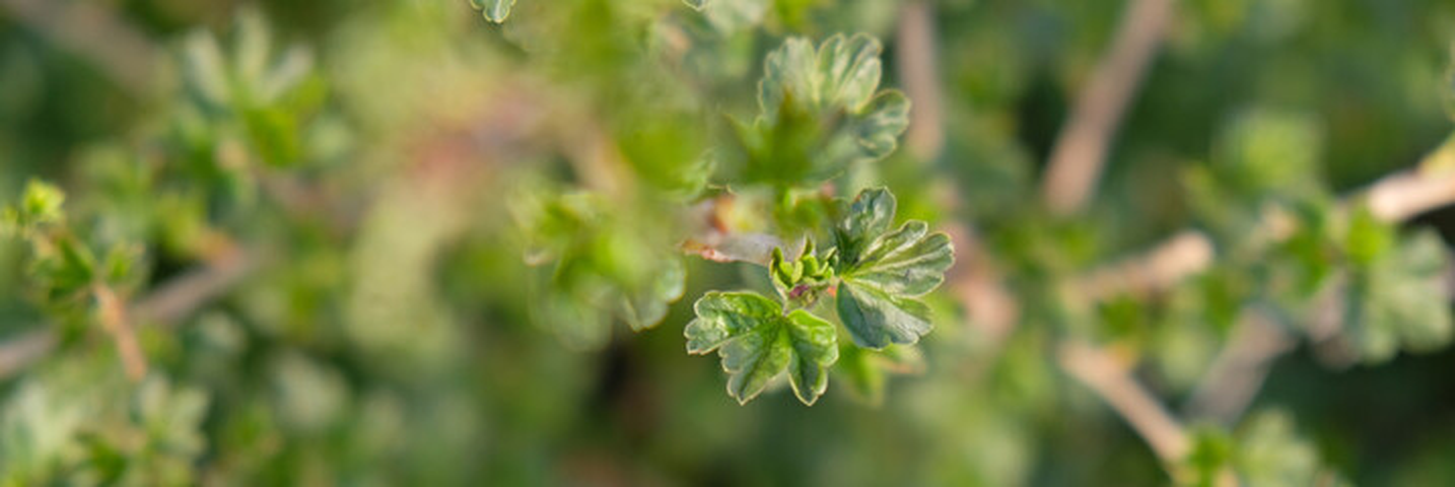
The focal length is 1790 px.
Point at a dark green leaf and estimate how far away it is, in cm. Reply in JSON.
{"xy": [887, 272], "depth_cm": 21.0}
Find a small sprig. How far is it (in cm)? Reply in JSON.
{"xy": [857, 289], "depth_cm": 21.1}
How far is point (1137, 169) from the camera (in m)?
0.40
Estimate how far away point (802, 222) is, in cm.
21.8
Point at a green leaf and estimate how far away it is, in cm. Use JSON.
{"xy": [822, 112], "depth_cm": 22.6}
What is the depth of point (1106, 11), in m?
0.36
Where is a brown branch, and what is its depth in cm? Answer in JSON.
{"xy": [1127, 398], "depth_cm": 31.9}
